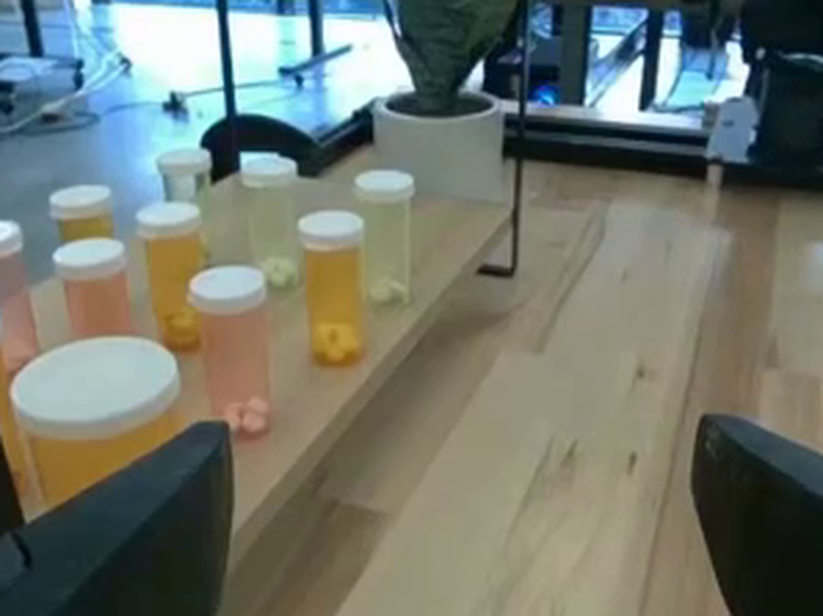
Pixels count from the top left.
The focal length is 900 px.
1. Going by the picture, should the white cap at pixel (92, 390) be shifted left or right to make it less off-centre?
right
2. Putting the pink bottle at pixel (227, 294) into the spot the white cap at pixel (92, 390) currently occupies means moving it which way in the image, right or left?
left
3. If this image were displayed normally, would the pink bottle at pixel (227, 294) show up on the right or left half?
left
